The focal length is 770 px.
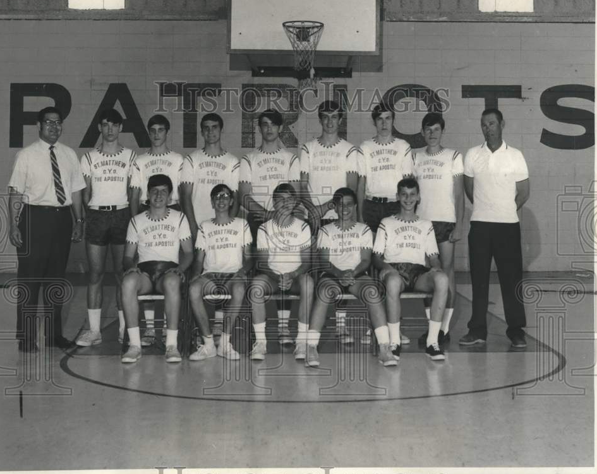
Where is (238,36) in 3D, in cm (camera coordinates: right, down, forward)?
(-61, -204, 785)

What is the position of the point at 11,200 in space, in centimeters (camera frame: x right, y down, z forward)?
(-201, -26, 539)

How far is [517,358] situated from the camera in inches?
208

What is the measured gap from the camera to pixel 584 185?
998 centimetres

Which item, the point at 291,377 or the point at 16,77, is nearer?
the point at 291,377

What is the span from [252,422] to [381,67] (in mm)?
6818

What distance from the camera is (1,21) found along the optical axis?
9.72 meters

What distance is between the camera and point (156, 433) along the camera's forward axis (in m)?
3.67

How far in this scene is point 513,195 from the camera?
18.5ft

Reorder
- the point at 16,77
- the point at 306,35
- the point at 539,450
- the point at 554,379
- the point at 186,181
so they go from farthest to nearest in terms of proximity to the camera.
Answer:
the point at 16,77 > the point at 306,35 > the point at 186,181 > the point at 554,379 > the point at 539,450

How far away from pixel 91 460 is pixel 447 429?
166 centimetres

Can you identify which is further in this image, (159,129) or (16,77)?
(16,77)

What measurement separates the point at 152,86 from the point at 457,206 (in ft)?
17.3

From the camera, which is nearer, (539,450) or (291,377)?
(539,450)

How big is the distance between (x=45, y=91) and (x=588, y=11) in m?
6.93

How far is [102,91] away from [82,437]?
6.89 meters

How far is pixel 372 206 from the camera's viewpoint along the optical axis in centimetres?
573

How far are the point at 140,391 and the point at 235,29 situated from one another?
4.56 metres

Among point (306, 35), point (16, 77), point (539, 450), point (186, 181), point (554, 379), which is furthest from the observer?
point (16, 77)

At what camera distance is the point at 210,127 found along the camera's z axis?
560 centimetres

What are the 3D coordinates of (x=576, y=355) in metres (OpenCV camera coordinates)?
(1.94, 0.83, 5.42)

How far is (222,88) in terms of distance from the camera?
383 inches

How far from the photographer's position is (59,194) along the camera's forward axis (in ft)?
18.1
